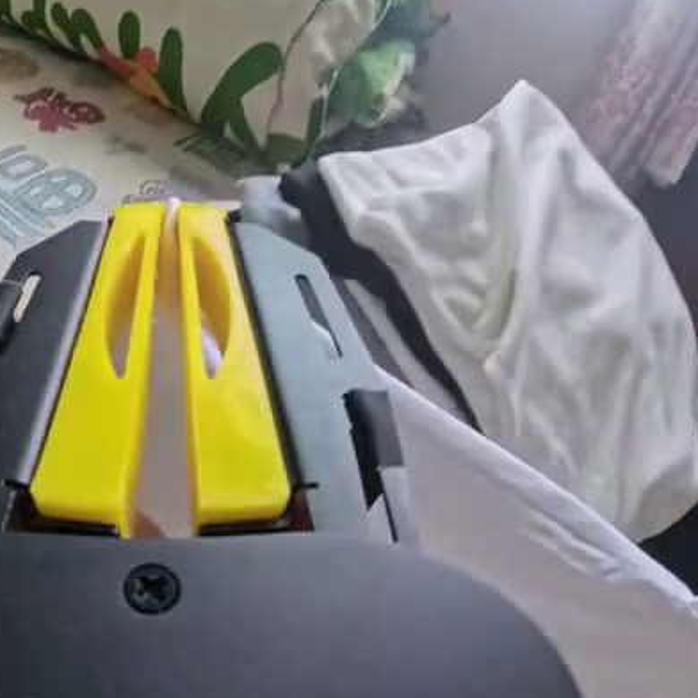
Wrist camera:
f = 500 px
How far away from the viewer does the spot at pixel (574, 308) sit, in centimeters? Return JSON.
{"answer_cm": 68.9}
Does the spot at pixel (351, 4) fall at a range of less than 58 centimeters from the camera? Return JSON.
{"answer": false}
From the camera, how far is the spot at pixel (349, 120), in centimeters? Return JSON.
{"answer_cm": 127.0}
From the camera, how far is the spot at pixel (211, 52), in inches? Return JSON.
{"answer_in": 41.9}
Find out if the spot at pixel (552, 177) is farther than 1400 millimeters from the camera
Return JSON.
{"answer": false}
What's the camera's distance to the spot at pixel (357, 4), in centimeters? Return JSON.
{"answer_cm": 105.1}
